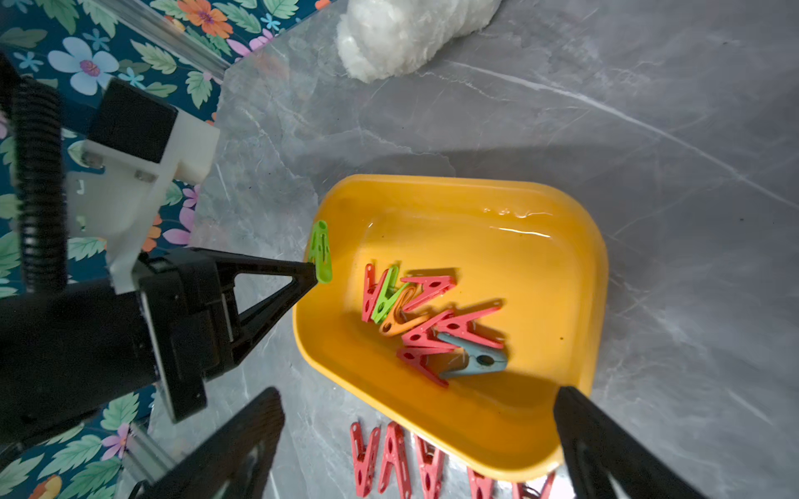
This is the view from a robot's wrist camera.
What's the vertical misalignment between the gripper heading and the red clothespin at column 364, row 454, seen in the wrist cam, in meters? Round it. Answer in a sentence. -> The up/down move of the end effector in its own frame that lines it up with the red clothespin at column 364, row 454 is 0.20 m down.
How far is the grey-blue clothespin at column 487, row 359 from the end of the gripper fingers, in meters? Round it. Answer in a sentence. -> The distance separating the grey-blue clothespin at column 487, row 359 from the fingertips is 0.15 m.
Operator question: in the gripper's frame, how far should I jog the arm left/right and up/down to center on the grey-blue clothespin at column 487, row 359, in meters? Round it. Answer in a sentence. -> The in-plane displacement from the gripper axis to the grey-blue clothespin at column 487, row 359 amounts to 0.06 m to the right and 0.09 m down.
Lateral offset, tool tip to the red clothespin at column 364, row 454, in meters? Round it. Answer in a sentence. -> Laterally, the red clothespin at column 364, row 454 lies away from the gripper tips by 0.04 m to the left.
